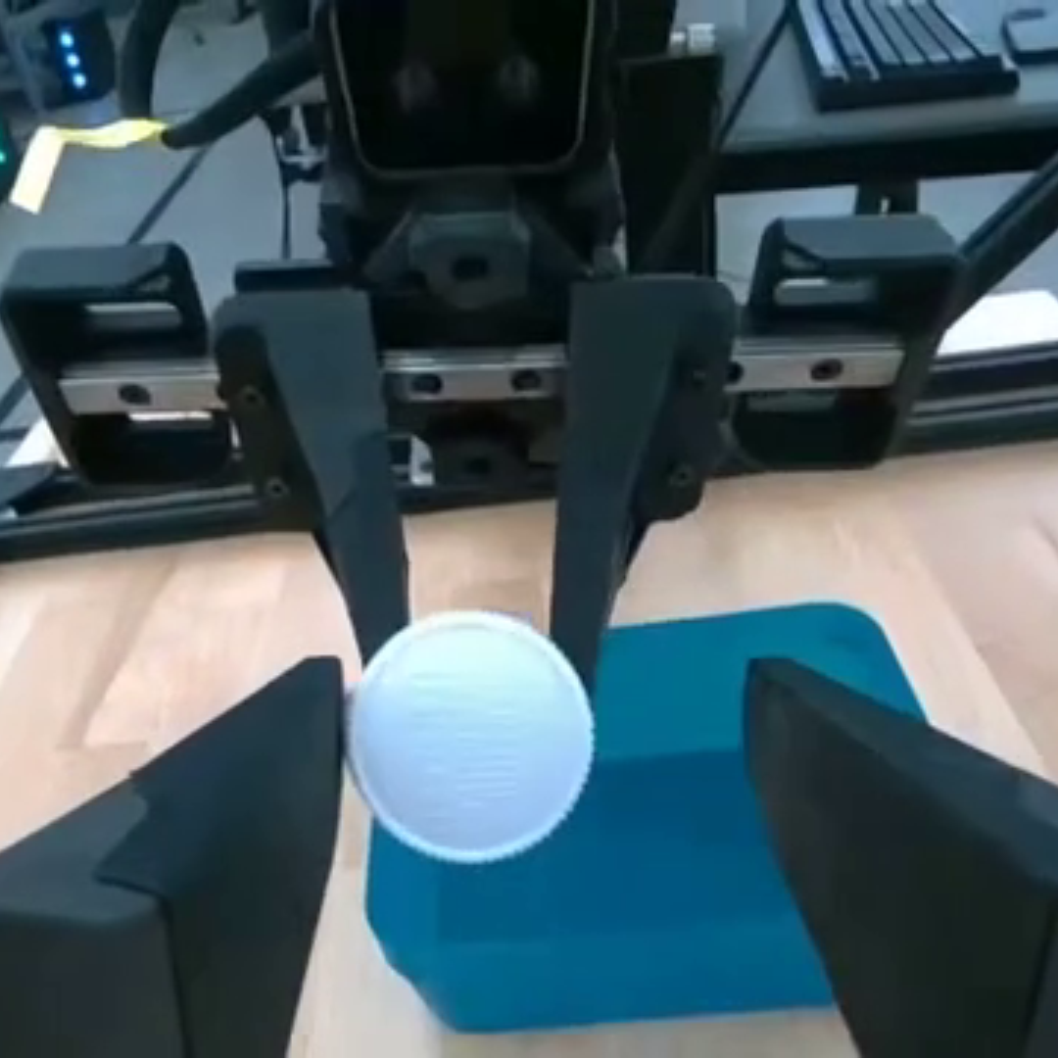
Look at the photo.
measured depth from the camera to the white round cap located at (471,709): 0.098 meters.
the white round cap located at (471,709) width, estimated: 0.025 meters.
